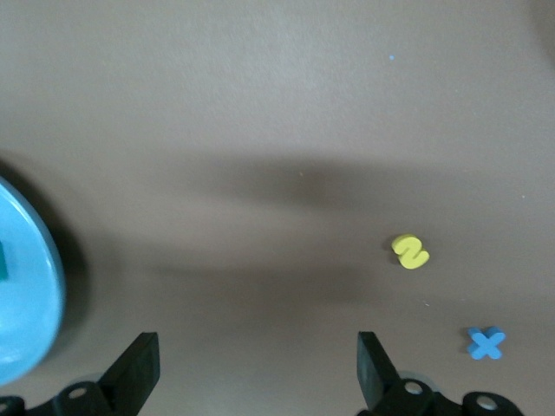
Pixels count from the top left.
camera depth of pixel <184, 306>: 26.8 centimetres
pixel <238, 288> distance to camera: 26.1 centimetres
camera depth of pixel <188, 22>: 21.5 centimetres
nearer item, pixel <181, 362> vs pixel <232, 43>: Pixel <232, 43>
pixel <239, 301> camera range: 26.4 centimetres
